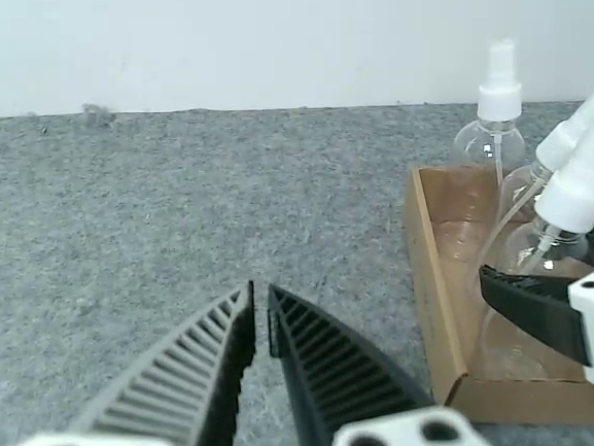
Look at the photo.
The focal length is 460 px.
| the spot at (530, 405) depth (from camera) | 23 cm. |
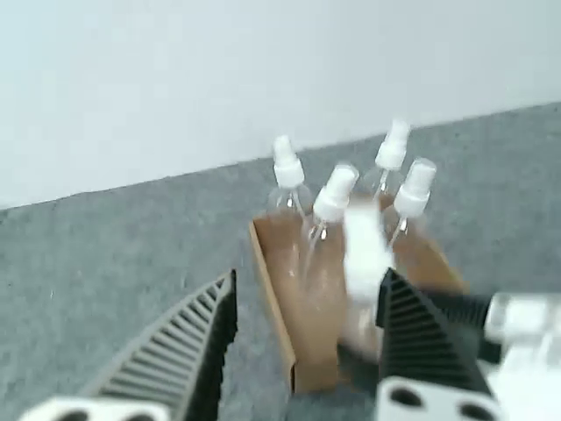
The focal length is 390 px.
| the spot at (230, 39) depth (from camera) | 45 cm. |
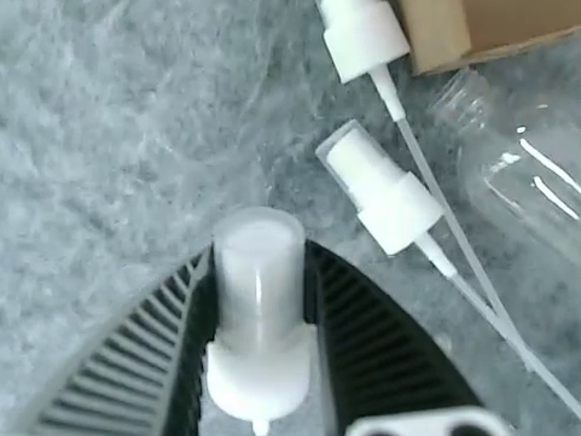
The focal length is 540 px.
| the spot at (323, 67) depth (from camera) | 18 cm. |
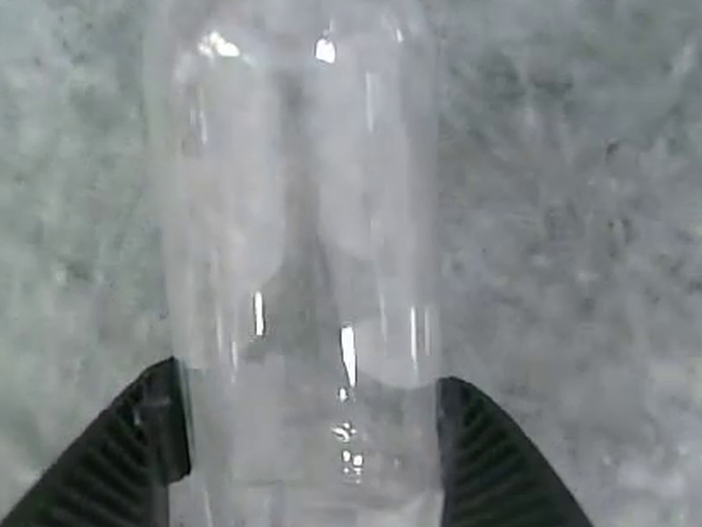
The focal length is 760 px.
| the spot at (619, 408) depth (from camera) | 16 cm. |
